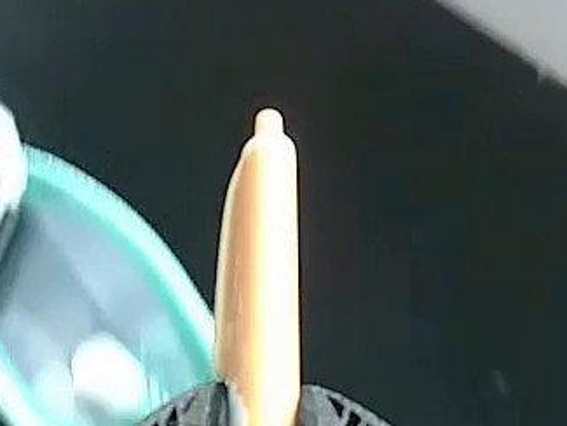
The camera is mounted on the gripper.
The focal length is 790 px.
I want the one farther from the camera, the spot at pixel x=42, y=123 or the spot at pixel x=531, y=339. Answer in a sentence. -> It would be the spot at pixel x=42, y=123.
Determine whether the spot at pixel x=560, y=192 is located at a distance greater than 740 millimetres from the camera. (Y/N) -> N
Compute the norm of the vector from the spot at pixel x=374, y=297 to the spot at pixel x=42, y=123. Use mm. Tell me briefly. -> Straight line: 264 millimetres.
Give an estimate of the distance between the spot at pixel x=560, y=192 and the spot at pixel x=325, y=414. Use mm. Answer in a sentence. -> It's about 454 millimetres.
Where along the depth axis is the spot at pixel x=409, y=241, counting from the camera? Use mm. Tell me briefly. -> Maybe 503 millimetres.
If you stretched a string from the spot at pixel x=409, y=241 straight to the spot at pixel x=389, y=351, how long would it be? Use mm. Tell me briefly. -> Somewhere around 85 millimetres.
